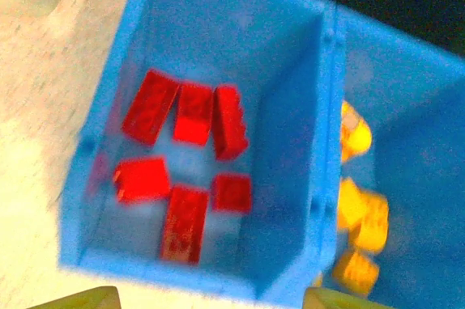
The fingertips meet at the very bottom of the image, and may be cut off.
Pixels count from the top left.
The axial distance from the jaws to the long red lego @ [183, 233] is 15cm.
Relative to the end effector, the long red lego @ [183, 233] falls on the left.
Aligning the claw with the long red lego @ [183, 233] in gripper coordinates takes 2cm left and 8cm down.
